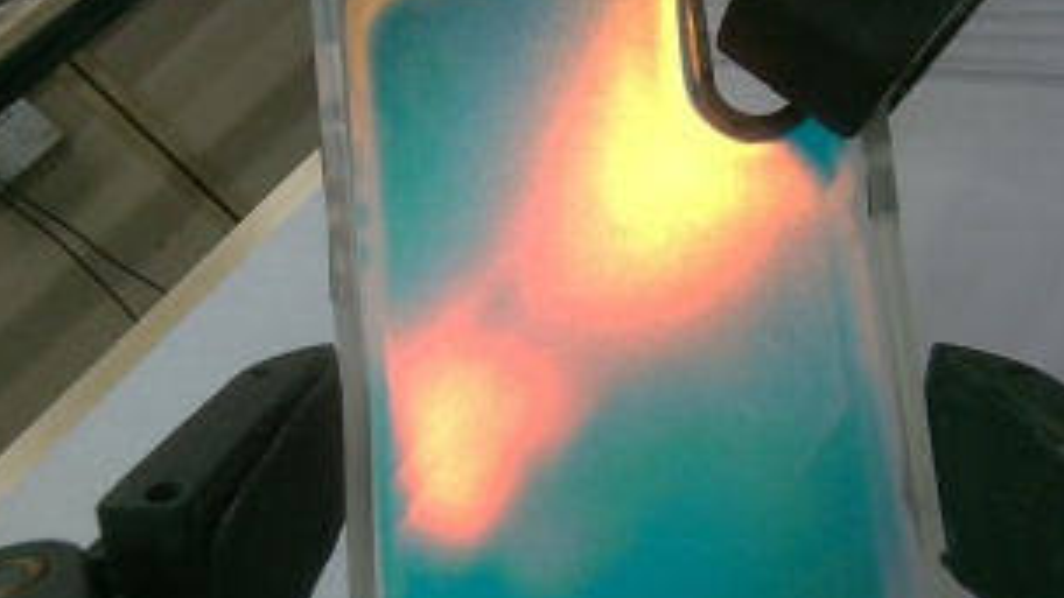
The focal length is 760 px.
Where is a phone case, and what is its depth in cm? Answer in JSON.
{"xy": [635, 571], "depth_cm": 8.2}
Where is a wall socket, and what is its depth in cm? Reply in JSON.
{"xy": [12, 141], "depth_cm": 114.1}
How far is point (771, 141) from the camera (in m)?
0.098
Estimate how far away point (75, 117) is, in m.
1.202
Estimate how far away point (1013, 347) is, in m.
0.164
